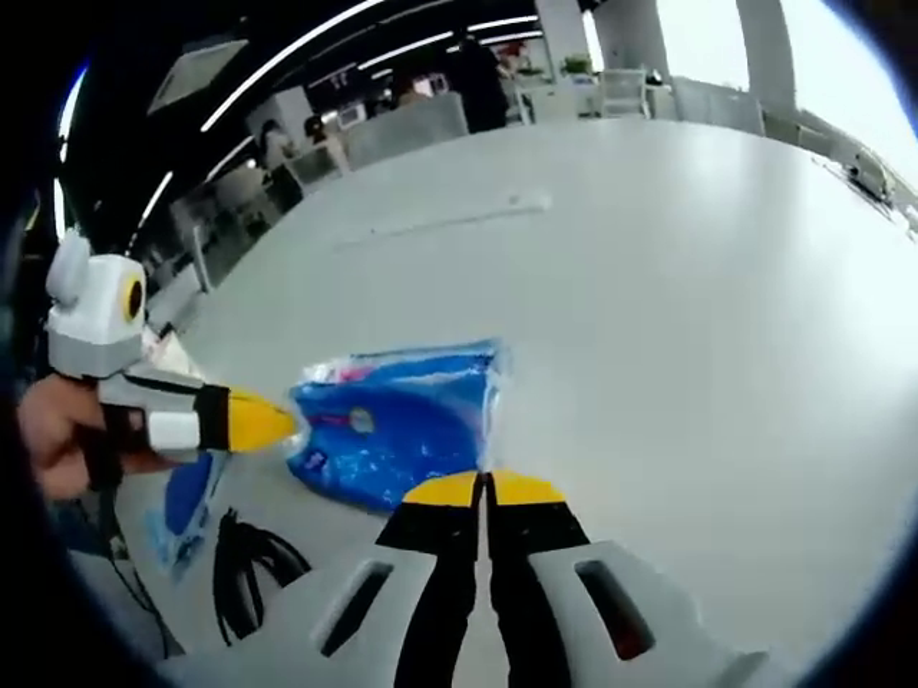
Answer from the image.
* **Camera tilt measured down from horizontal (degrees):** 46 deg
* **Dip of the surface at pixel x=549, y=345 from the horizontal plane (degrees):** 0 deg
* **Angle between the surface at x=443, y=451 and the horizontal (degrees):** 22 deg
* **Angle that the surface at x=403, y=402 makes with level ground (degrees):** 45 deg
